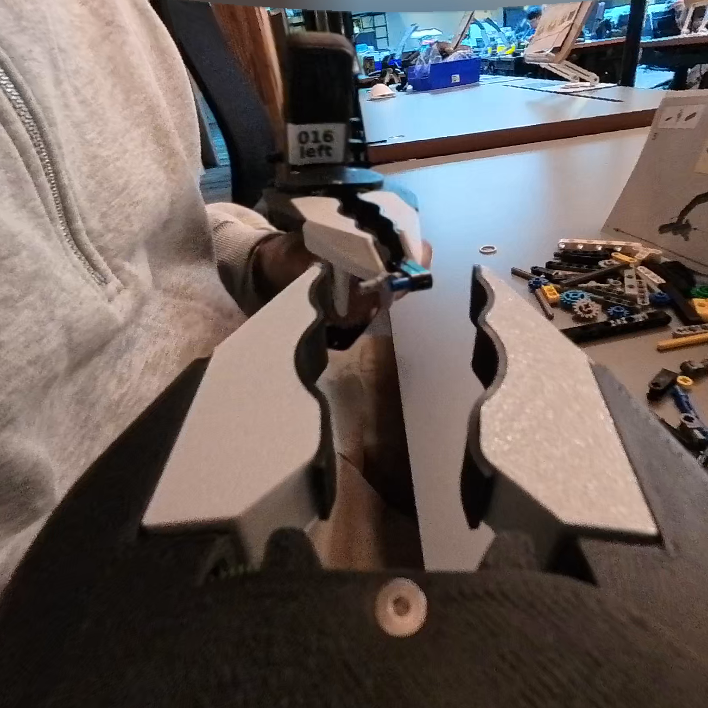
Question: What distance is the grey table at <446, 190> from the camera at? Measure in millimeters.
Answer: 597 millimeters

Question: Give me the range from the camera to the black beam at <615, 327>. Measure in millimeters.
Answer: 267 millimeters

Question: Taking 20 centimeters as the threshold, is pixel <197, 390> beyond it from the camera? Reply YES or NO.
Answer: NO

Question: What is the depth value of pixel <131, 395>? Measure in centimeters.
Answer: 19.5 centimeters

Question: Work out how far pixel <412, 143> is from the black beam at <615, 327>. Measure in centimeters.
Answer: 65.7 centimeters

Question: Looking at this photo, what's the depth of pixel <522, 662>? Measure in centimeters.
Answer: 4.8 centimeters

